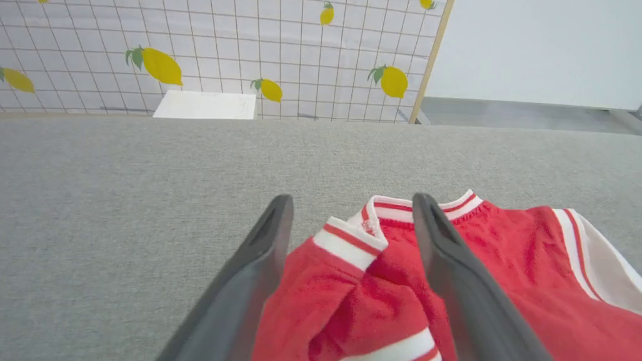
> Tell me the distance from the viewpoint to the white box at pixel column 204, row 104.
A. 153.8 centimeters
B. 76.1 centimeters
B.
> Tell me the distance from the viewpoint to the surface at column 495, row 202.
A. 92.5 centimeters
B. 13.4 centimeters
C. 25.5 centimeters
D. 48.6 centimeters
C.
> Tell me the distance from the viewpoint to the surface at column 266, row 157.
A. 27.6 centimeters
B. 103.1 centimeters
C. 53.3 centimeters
A.
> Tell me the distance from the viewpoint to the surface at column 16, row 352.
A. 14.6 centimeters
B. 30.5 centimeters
A.
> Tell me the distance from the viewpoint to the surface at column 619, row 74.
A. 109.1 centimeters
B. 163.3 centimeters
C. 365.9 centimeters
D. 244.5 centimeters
A.
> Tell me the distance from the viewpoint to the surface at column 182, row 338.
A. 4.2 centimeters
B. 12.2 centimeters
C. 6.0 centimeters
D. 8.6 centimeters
C.
